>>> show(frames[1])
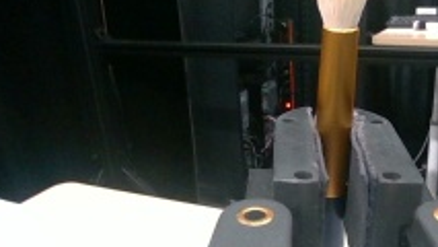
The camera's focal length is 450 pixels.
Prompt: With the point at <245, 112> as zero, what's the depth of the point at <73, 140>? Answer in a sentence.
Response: That's about -0.23 meters.

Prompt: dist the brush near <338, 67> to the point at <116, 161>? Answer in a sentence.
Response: They're about 1.53 meters apart.

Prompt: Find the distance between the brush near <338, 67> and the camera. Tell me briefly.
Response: Estimated at 0.10 meters.

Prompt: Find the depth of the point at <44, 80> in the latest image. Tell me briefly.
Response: Roughly 1.43 meters.

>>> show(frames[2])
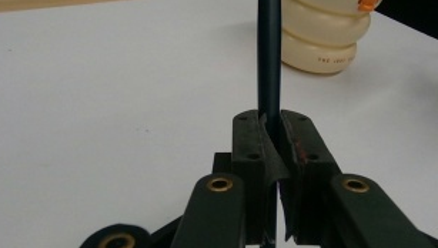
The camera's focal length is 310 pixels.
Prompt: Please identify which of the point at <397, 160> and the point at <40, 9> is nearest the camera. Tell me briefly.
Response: Going with the point at <397, 160>.

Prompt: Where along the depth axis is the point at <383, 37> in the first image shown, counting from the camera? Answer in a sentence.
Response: It's about 1.13 meters away.

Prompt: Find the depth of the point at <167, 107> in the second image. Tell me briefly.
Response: Approximately 0.25 meters.

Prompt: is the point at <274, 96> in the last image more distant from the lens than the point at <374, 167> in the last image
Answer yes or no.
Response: no

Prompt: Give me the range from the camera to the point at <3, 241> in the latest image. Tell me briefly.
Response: 0.15 meters.

